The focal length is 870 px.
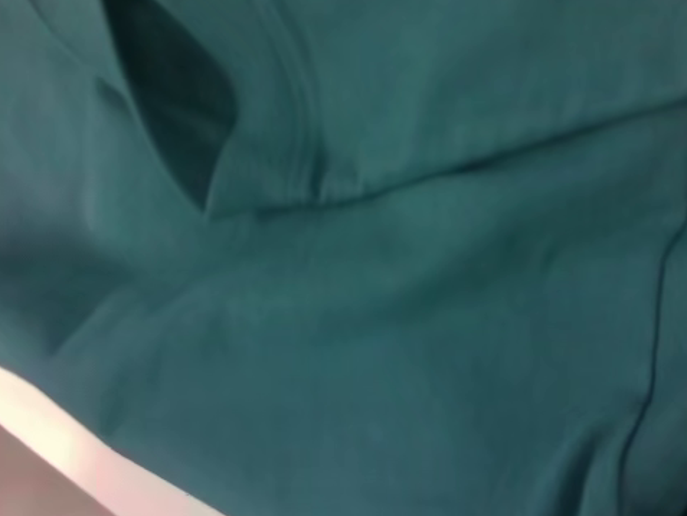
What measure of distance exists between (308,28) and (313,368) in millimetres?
101

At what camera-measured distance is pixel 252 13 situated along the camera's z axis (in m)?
0.263

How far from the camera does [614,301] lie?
226 millimetres

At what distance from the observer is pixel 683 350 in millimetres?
216

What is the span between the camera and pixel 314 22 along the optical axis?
0.837 ft

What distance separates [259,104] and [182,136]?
3.4cm

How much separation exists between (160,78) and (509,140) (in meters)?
0.126

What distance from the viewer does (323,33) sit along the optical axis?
10.03 inches

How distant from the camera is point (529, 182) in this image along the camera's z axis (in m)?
0.221

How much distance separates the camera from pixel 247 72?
268 mm

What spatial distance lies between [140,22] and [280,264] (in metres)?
0.096

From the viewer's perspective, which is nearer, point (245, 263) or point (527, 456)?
point (527, 456)

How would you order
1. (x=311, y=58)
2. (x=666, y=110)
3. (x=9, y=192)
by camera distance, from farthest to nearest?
(x=9, y=192) → (x=311, y=58) → (x=666, y=110)

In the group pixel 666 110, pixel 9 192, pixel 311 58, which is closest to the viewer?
pixel 666 110

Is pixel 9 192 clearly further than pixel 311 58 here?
Yes

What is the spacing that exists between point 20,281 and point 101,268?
38mm

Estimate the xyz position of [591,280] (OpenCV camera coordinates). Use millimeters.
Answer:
(65, 6, 228)

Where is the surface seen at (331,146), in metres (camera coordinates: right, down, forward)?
(-0.003, -0.033, 0.256)

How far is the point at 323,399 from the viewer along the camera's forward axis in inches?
10.32

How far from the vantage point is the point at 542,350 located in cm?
23.3

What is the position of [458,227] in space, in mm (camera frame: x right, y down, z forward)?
(30, -8, 228)

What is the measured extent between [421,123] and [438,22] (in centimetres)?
2.7

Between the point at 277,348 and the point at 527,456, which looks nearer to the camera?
the point at 527,456
